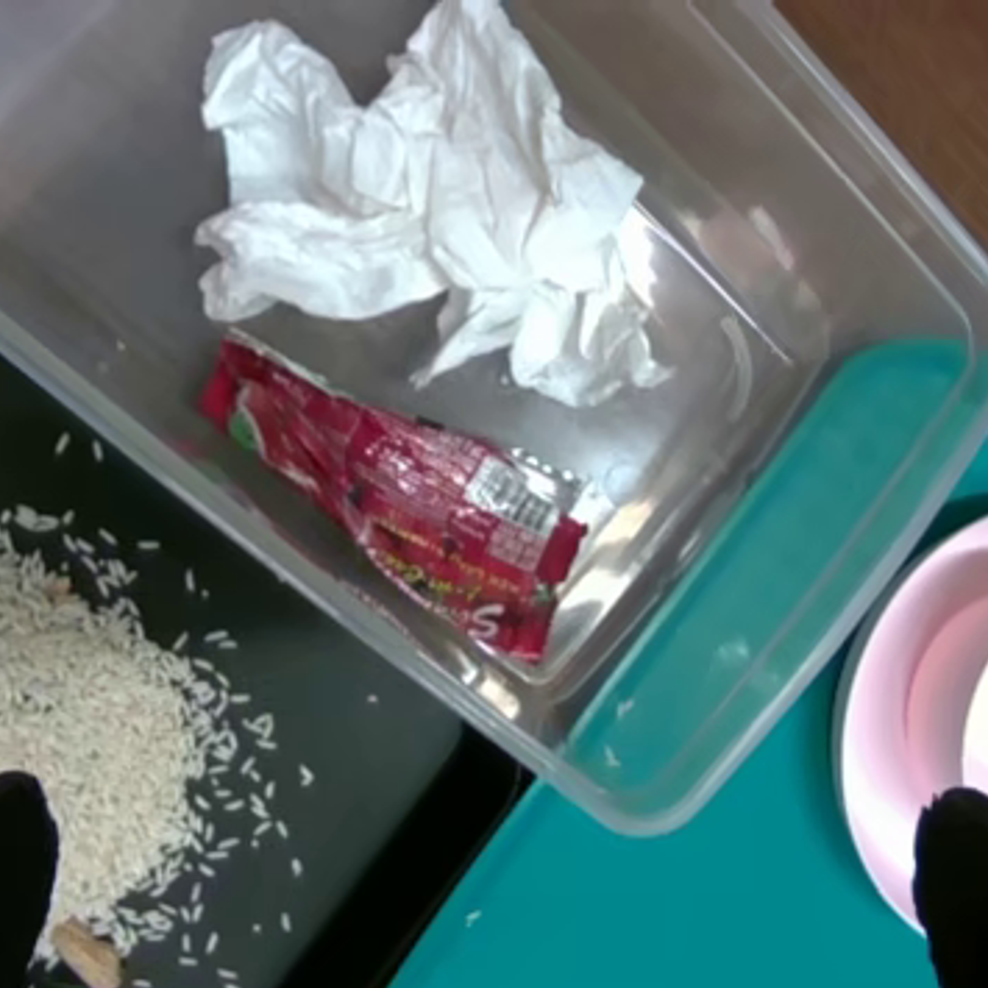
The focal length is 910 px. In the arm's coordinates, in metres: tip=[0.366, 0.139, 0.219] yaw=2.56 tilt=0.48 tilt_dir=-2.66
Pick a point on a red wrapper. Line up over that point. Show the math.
Red wrapper: at (404, 502)
Spot straight below the gripper: (357, 619)
Offset right in the image ≈ 0.023 m
Offset up in the image ≈ 0.025 m
Image right, in the arm's axes = (cos(yaw), sin(yaw)) = (cos(2.56), sin(2.56)) = (-0.836, 0.549)
Image up, in the arm's axes = (-sin(yaw), cos(yaw)) = (-0.549, -0.836)
Move = offset right · image right + offset up · image up = 0.023 · (-0.836, 0.549) + 0.025 · (-0.549, -0.836) = (-0.033, -0.008) m
Target = tip + move = (0.366, 0.139) + (-0.033, -0.008) = (0.333, 0.131) m
Length of the move = √((-0.033)² + (-0.008)²) = 0.034 m
Lined up already (within 0.02 m)? 0.034 ≥ 0.02, so no
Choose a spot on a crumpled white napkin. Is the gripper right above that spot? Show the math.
Crumpled white napkin: at (429, 207)
Spot straight below the gripper: (357, 619)
Offset right in the image ≈ 0.025 m
Offset up in the image ≈ 0.112 m
Image right, in the arm's axes = (cos(yaw), sin(yaw)) = (cos(2.56), sin(2.56)) = (-0.836, 0.549)
Image up, in the arm's axes = (-sin(yaw), cos(yaw)) = (-0.549, -0.836)
Move = offset right · image right + offset up · image up = 0.025 · (-0.836, 0.549) + 0.112 · (-0.549, -0.836) = (-0.082, -0.080) m
Target = tip + move = (0.366, 0.139) + (-0.082, -0.080) = (0.284, 0.059) m
Length of the move = √((-0.082)² + (-0.080)²) = 0.115 m
Lined up (within 0.02 m)? 0.115 ≥ 0.02, so no
